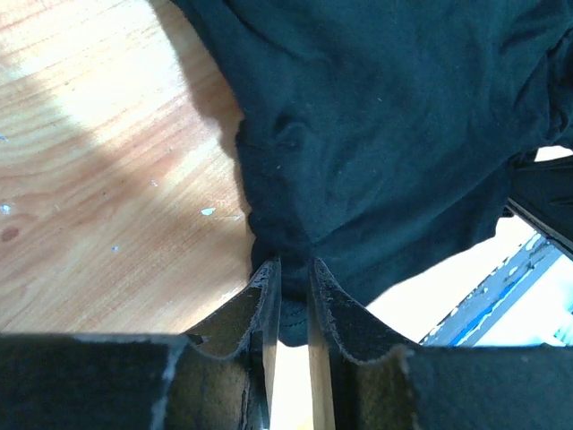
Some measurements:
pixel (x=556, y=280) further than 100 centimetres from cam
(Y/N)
N.
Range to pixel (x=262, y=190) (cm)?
12.6 centimetres.
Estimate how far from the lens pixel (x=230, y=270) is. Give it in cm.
14.1 centimetres.
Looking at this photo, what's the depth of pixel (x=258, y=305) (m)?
0.096 metres.
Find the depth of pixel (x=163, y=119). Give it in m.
0.099 metres.
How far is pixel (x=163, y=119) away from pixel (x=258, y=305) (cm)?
5.3 centimetres.
